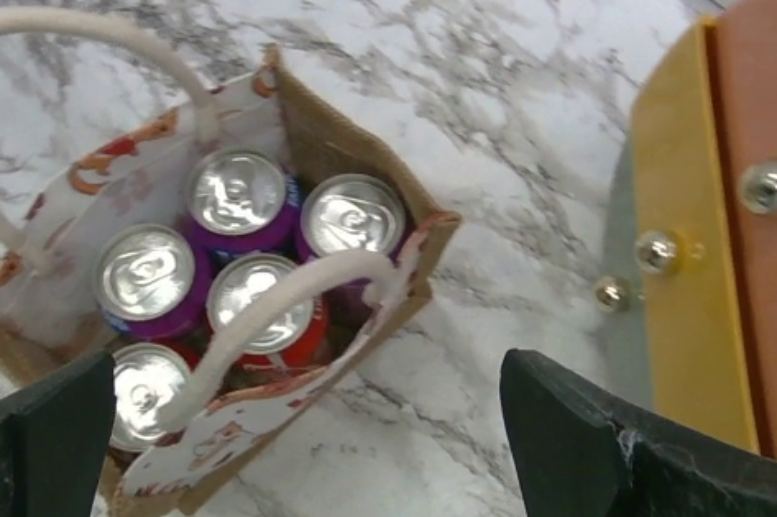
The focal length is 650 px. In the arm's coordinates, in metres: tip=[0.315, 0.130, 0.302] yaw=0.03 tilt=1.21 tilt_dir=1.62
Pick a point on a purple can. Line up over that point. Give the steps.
Purple can: pixel (150, 278)
Where the gripper would land: (337, 452)
Gap right in the picture ~ -0.095 m
Gap up in the picture ~ 0.081 m
Picture right, in the arm's axes = (cos(yaw), sin(yaw)) = (cos(0.03), sin(0.03)) = (1.000, 0.030)
Picture up, in the arm's axes = (-sin(yaw), cos(yaw)) = (-0.030, 1.000)
Move = gap right * picture right + gap up * picture up = -0.095 * (1.000, 0.030) + 0.081 * (-0.030, 1.000) = (-0.097, 0.078) m
Target = tip + move = (0.315, 0.130) + (-0.097, 0.078) = (0.218, 0.208) m
Distance to move = sqrt((-0.097)**2 + 0.078**2) = 0.124 m
Lined up before moving (within 0.02 m)? 0.124 >= 0.02, so no
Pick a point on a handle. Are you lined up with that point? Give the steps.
Handle: pixel (102, 28)
Where the gripper would land: (337, 452)
Gap right in the picture ~ -0.086 m
Gap up in the picture ~ 0.146 m
Picture right, in the arm's axes = (cos(yaw), sin(yaw)) = (cos(0.03), sin(0.03)) = (1.000, 0.030)
Picture up, in the arm's axes = (-sin(yaw), cos(yaw)) = (-0.030, 1.000)
Move = gap right * picture right + gap up * picture up = -0.086 * (1.000, 0.030) + 0.146 * (-0.030, 1.000) = (-0.090, 0.143) m
Target = tip + move = (0.315, 0.130) + (-0.090, 0.143) = (0.225, 0.273) m
Distance to move = sqrt((-0.090)**2 + 0.143**2) = 0.169 m
Lined up (within 0.02 m)? 0.169 >= 0.02, so no
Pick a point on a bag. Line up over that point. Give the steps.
Bag: pixel (33, 319)
Where the gripper would land: (337, 452)
Gap right in the picture ~ -0.162 m
Gap up in the picture ~ 0.064 m
Picture right, in the arm's axes = (cos(yaw), sin(yaw)) = (cos(0.03), sin(0.03)) = (1.000, 0.030)
Picture up, in the arm's axes = (-sin(yaw), cos(yaw)) = (-0.030, 1.000)
Move = gap right * picture right + gap up * picture up = -0.162 * (1.000, 0.030) + 0.064 * (-0.030, 1.000) = (-0.164, 0.059) m
Target = tip + move = (0.315, 0.130) + (-0.164, 0.059) = (0.151, 0.189) m
Distance to move = sqrt((-0.164)**2 + 0.059**2) = 0.174 m
Lined up before moving (within 0.02 m)? 0.174 >= 0.02, so no
